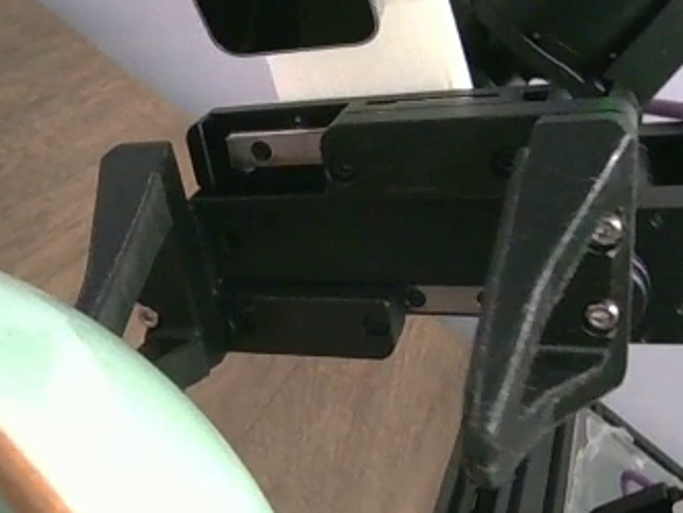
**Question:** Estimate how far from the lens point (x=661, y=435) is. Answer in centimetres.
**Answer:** 75.0 cm, roughly.

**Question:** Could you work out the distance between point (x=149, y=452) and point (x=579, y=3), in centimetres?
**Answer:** About 21.3 cm.

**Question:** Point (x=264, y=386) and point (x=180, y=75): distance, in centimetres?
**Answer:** ~32.7 cm

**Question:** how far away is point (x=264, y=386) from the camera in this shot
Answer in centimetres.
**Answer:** About 52.5 cm.

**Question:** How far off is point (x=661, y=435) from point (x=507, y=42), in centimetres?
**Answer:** Best guess: 59.7 cm.

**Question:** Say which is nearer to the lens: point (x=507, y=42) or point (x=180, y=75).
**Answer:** Closer: point (x=507, y=42)

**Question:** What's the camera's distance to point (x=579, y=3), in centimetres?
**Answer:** Estimated at 24.6 cm.

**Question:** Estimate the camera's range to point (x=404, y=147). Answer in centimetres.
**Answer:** Depth: 19.5 cm.

